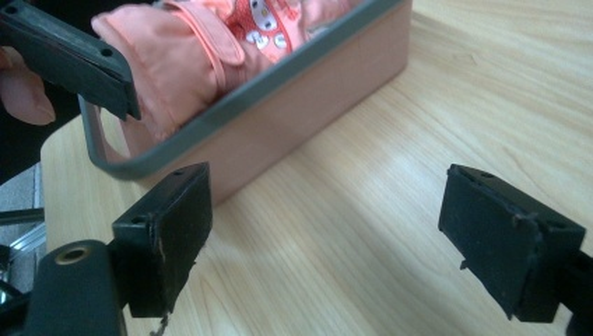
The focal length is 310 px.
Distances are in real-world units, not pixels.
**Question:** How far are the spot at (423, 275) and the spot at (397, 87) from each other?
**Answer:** Around 6.3 in, point to point.

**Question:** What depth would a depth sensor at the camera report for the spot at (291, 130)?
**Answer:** 9.5 in, roughly.

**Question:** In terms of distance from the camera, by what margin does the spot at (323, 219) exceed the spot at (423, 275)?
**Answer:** It's 1.5 in farther away.

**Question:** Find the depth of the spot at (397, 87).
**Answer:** About 10.5 in from the camera.

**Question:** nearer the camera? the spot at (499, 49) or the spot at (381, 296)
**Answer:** It looks like the spot at (381, 296) is nearer.

